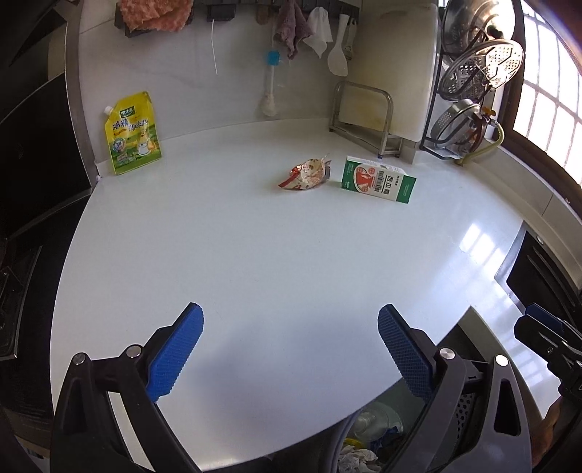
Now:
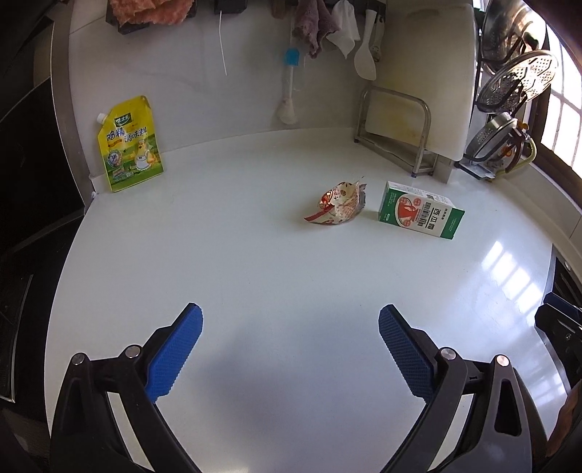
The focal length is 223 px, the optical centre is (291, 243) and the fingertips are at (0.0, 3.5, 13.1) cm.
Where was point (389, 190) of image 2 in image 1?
[347, 161]
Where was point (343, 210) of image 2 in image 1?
[310, 180]
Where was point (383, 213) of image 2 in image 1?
[344, 181]
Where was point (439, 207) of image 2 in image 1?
[392, 175]
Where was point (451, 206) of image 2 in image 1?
[402, 174]
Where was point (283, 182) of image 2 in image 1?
[262, 161]
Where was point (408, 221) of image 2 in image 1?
[365, 187]
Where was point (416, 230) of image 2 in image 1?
[373, 195]
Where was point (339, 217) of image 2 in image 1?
[305, 183]
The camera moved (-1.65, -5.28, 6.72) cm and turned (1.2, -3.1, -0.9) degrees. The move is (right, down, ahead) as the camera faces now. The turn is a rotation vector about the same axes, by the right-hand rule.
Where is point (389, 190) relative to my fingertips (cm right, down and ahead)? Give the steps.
Same point in image 1: (347, 161)
Lens distortion: too large to triangulate
Depth by eye ≈ 25.9 cm
Right of the camera ≈ 12.6 cm
Down from the camera ≈ -6.8 cm
From the fingertips = (right, down, depth) - fingertips = (12.6, -6.8, 25.9) - (0.0, 3.5, 13.1) = (12.6, -10.3, 12.8) cm
Between the fingers? no
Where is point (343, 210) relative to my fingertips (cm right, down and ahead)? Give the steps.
Same point in image 1: (310, 180)
Lens distortion: too large to triangulate
Depth by eye ≈ 29.1 cm
Right of the camera ≈ 7.0 cm
Down from the camera ≈ -4.4 cm
From the fingertips = (right, down, depth) - fingertips = (7.0, -4.4, 29.1) - (0.0, 3.5, 13.1) = (7.0, -7.9, 16.0) cm
Between the fingers? no
